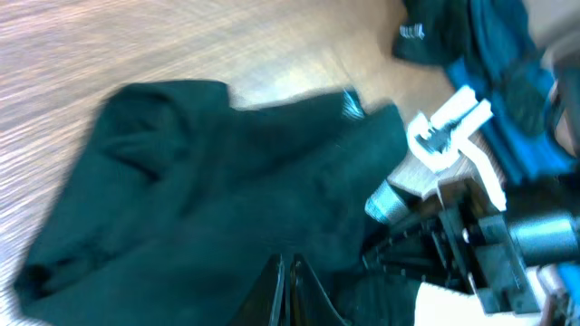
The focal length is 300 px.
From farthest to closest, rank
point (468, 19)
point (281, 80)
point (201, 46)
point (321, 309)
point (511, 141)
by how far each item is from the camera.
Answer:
point (511, 141)
point (468, 19)
point (281, 80)
point (201, 46)
point (321, 309)

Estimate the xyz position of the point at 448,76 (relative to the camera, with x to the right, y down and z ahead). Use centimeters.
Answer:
(22.6, -12.6, 41.9)

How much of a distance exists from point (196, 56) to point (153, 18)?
0.043 meters

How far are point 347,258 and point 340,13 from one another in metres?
0.274

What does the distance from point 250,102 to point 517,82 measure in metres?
0.452

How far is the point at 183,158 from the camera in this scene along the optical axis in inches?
8.25

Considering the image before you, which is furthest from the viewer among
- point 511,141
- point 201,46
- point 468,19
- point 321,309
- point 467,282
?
point 511,141

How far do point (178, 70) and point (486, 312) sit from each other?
271 millimetres

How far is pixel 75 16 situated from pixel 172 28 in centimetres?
6.5

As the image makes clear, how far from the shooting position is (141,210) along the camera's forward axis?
189 mm

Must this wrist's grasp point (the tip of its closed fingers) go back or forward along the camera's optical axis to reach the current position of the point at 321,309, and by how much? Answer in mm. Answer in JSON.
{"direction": "back", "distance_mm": 35}

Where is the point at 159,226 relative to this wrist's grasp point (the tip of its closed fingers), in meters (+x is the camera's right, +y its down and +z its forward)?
(-0.084, 0.007, 0.096)

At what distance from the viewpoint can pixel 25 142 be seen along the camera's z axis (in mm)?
173

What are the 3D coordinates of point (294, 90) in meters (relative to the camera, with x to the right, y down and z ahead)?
(0.004, -0.070, 0.281)

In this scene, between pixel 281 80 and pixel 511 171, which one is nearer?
pixel 281 80

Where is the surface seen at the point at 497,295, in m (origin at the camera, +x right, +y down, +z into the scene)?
(0.121, 0.077, 0.171)

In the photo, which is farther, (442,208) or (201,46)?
(201,46)

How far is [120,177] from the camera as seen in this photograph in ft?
0.621

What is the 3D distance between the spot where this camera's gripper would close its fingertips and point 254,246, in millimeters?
125

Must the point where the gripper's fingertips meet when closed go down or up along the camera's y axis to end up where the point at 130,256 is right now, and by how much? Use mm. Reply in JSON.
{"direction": "down", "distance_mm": 23}

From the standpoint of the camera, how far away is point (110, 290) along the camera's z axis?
17.2cm

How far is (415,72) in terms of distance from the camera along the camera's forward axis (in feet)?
1.258

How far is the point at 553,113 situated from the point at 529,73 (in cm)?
7.4

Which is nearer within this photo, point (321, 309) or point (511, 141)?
point (321, 309)

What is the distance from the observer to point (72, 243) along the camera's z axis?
16.8 centimetres

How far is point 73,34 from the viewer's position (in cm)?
20.1

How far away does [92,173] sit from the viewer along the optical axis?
0.598 ft
